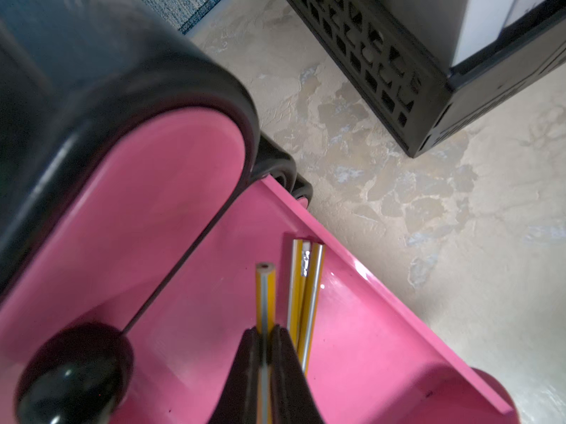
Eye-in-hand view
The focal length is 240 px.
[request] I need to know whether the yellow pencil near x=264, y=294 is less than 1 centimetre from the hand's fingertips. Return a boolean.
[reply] False
